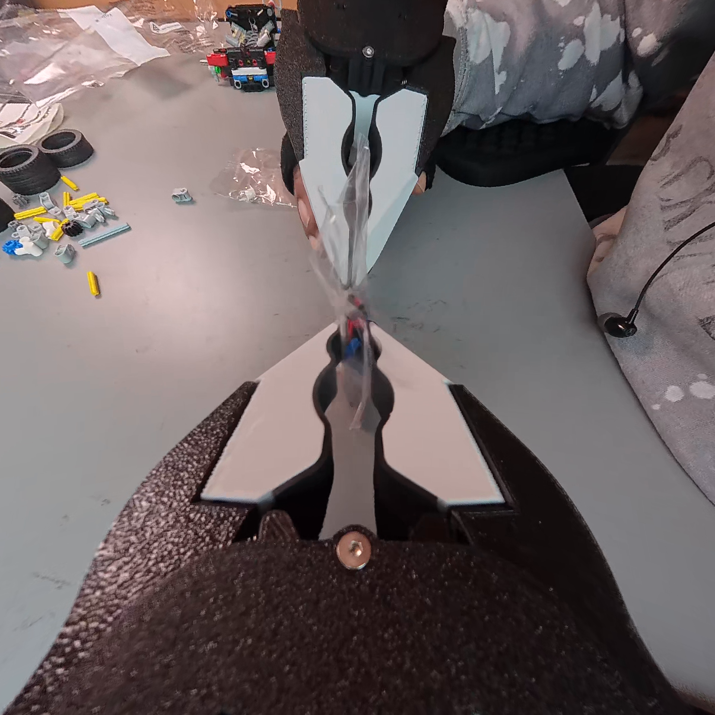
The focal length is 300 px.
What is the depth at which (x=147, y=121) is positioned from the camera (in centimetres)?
33.2

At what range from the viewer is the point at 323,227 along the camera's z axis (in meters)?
0.138

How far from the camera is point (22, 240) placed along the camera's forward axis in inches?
9.48

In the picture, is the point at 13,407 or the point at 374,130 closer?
the point at 374,130

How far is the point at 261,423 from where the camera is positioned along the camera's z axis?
82 mm

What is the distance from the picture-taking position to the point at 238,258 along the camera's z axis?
0.782 feet

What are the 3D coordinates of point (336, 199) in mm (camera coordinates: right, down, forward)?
(-10, -78, 148)

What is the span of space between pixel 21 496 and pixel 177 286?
15.1 centimetres

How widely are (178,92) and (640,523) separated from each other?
0.577 m

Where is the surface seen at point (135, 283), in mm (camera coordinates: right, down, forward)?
(-169, -57, 229)

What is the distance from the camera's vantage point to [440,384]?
0.316ft

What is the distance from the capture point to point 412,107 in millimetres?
151

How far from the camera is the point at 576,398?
0.593 ft

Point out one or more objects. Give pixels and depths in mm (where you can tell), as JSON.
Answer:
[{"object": "grey table", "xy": [193, 348], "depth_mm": 202}, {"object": "partly built brick model", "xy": [247, 63], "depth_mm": 344}, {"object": "small clear plastic bag", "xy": [354, 240]}]

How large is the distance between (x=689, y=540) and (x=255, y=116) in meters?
0.488

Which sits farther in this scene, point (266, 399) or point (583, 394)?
point (583, 394)

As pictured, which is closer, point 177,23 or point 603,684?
point 603,684

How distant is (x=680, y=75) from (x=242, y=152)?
375 millimetres
